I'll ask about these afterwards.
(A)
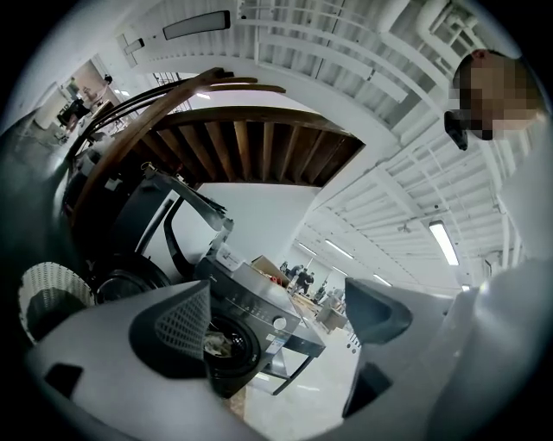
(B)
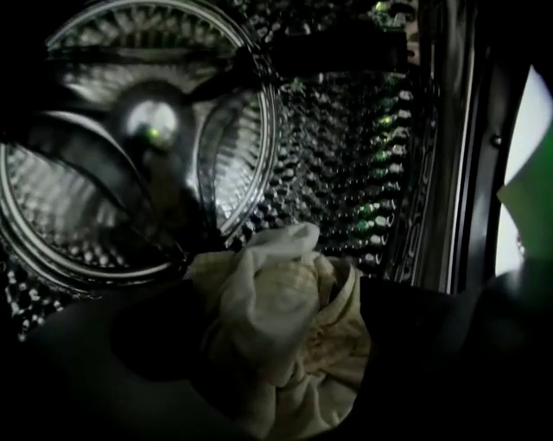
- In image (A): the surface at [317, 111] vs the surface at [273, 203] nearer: surface at [317, 111]
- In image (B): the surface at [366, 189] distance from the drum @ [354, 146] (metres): 0.08
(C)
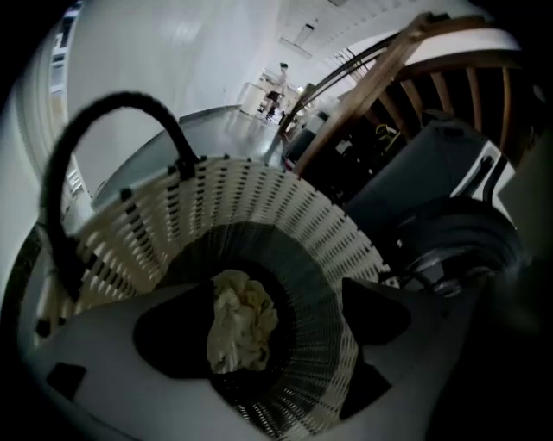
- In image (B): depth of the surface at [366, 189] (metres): 0.19
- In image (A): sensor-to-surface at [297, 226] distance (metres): 2.16
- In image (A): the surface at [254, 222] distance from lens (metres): 2.03
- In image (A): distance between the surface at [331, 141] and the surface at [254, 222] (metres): 1.54
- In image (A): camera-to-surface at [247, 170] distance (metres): 1.78
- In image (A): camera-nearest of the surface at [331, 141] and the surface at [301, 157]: surface at [331, 141]
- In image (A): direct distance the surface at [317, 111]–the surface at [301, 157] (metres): 0.59
